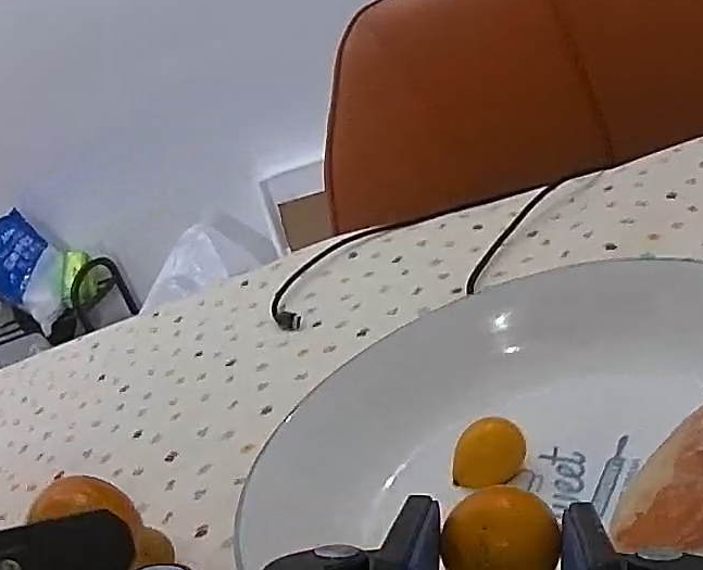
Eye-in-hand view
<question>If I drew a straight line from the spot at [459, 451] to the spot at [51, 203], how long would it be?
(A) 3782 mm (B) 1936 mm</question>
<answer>B</answer>
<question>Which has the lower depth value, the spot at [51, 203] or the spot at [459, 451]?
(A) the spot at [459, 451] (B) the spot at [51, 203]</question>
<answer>A</answer>
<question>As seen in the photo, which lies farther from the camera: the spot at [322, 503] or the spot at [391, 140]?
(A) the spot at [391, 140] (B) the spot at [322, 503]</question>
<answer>A</answer>
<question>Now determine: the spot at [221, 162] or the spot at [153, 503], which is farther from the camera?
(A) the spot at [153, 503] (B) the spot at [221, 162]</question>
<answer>B</answer>
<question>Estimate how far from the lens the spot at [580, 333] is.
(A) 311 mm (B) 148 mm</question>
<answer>A</answer>
